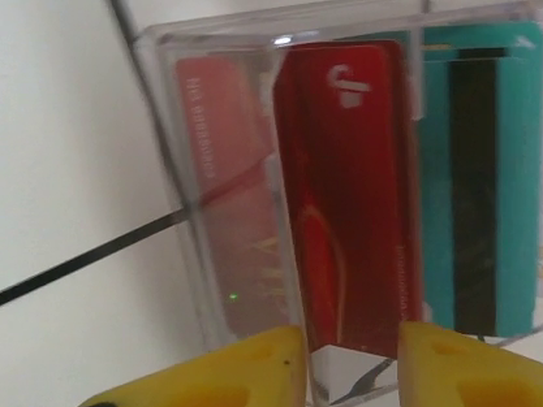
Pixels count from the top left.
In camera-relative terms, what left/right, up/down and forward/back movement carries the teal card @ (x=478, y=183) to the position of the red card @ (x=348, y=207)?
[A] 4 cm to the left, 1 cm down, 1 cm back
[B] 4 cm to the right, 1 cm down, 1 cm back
A
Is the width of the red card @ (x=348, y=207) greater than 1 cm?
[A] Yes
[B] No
A
